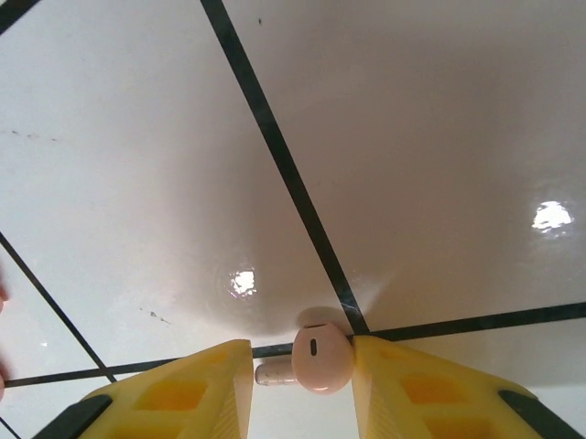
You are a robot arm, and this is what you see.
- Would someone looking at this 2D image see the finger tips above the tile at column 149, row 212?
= no
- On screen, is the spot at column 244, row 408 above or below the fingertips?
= below
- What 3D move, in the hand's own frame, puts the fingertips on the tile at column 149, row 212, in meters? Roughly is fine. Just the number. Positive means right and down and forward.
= -0.04, -0.03, 0.01
